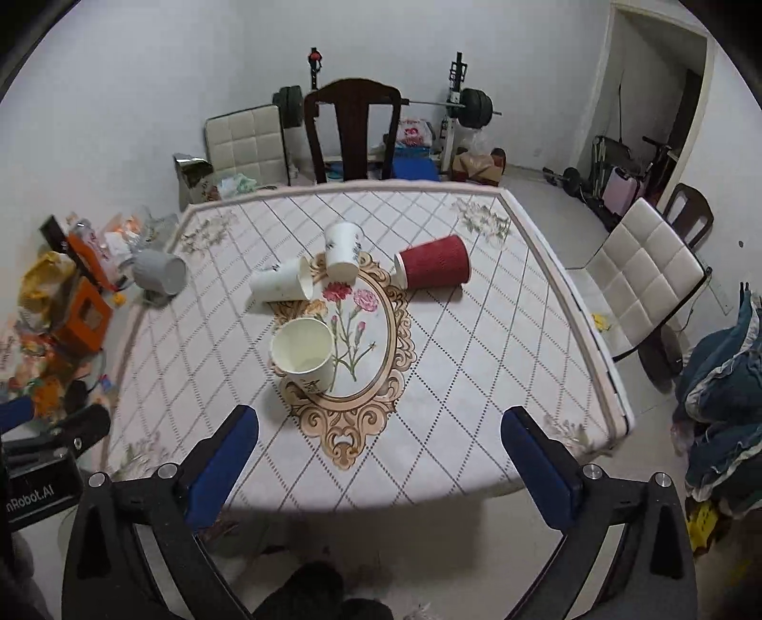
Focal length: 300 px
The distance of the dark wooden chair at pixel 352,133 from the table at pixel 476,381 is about 1.203m.
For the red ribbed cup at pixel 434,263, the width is 0.108m.
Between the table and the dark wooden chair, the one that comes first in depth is the table.
